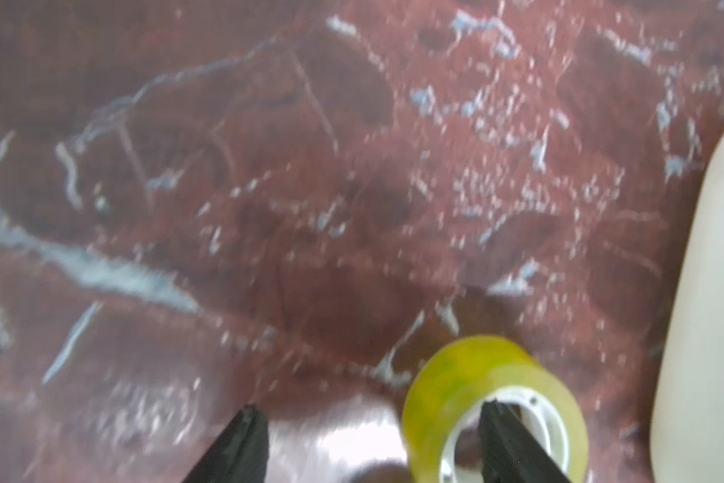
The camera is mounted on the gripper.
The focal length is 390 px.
hmm, the tilted roll @ (467,370)... left of my hand or right? -> right
Along the gripper's forward direction, how far do the fingertips have left to the tilted roll @ (467,370)? Say it as you would aloud. -> ten millimetres
